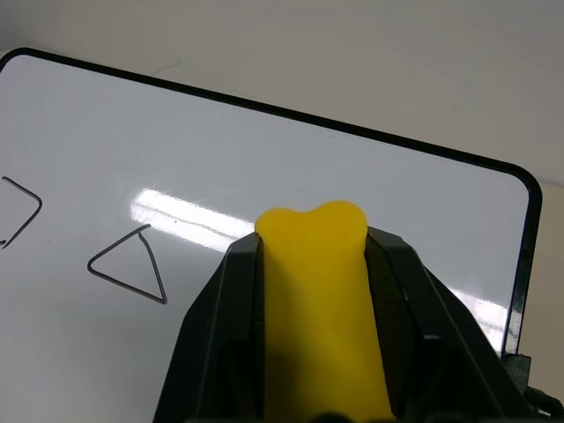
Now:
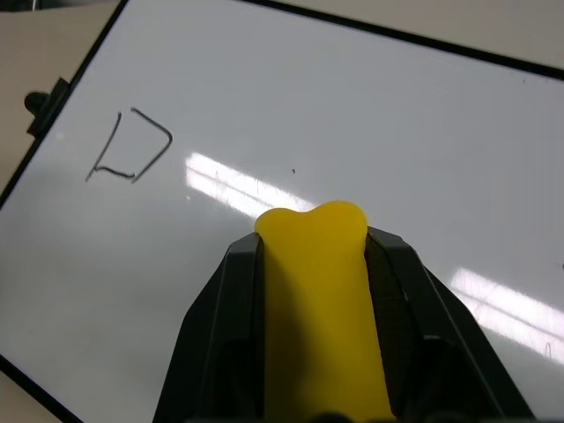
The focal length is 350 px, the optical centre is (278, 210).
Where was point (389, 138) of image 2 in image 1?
[230, 190]
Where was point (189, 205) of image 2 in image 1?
[59, 265]
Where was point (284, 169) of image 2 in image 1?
[143, 225]
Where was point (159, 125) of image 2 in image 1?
[29, 191]
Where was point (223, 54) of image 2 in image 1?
[89, 121]
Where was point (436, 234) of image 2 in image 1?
hidden
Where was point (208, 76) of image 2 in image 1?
[75, 142]
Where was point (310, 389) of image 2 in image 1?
moved
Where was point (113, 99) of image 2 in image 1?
out of view
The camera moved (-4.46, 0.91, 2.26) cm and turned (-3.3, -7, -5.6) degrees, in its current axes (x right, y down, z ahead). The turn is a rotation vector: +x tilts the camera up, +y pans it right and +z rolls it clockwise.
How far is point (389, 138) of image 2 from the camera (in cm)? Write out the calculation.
Match in image 1: (230, 190)
Lens distortion: small
With the camera's turn undone = (230, 190) rotated by (3.3, 7, 5.6) degrees = (276, 167)
Disparity in x = 276 - 389 = -113 px
Pixels from centre = 276 - 278 = -2 px
Depth = (focal length * move right - pixels from centre * move ahead) / disparity = (350 * (-4.46) - (-2) * 2.26) / (-113) = (-1561 - (-4.52)) / (-113) = -1556.48 / (-113) = 13.8 cm
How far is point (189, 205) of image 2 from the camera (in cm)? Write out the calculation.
Match in image 1: (59, 265)
Lens distortion: small
With the camera's turn undone = (59, 265) rotated by (3.3, 7, 5.6) degrees = (113, 224)
Disparity in x = 113 - 189 = -76 px
Pixels from centre = 113 - 278 = -165 px
Depth = (focal length * move right - pixels from centre * move ahead) / disparity = (350 * (-4.46) - (-165) * 2.26) / (-76) = (-1561 - (-372.9)) / (-76) = -1188.1 / (-76) = 15.6 cm
